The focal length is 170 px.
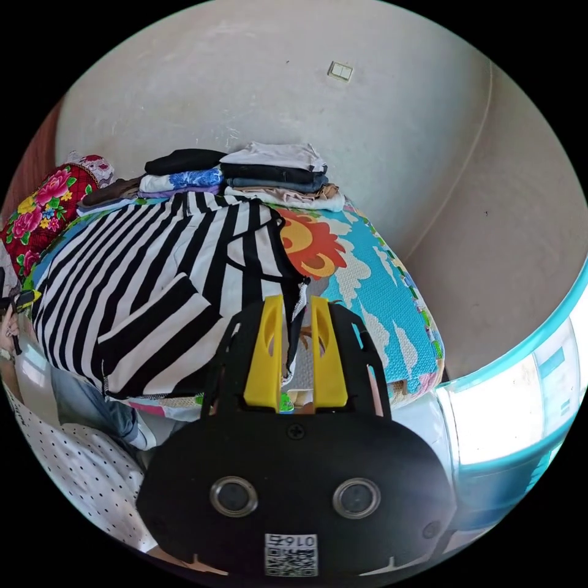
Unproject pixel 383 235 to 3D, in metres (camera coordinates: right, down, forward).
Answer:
(0.719, -0.519, 1.266)

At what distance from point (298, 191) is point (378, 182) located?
70.7 cm

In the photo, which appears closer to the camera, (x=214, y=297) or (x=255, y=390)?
(x=255, y=390)

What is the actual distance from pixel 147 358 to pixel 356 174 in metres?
1.262

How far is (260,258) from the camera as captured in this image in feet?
1.274

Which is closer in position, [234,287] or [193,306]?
[193,306]

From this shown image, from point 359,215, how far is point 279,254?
56.3cm

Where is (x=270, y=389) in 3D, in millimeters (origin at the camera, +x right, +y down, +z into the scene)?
(-10, 36, 62)

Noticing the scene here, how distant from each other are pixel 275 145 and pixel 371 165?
0.605 metres

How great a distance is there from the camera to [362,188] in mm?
956

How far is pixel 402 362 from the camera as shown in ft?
0.941

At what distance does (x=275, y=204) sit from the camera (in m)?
0.636

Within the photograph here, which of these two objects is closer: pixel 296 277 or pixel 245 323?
pixel 245 323

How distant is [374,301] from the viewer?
0.374 metres

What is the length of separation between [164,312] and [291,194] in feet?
1.942

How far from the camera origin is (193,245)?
1.224 feet

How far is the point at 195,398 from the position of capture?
0.205m

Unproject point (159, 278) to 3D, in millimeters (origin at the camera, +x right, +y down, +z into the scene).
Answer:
(-282, -41, 289)

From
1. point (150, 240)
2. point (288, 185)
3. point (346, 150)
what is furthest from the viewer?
point (346, 150)

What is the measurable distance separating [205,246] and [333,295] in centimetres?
32.5

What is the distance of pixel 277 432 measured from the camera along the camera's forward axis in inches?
1.74

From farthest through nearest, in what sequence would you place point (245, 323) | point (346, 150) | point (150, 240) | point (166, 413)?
point (346, 150)
point (150, 240)
point (166, 413)
point (245, 323)

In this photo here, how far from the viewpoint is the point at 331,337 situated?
3.31 inches
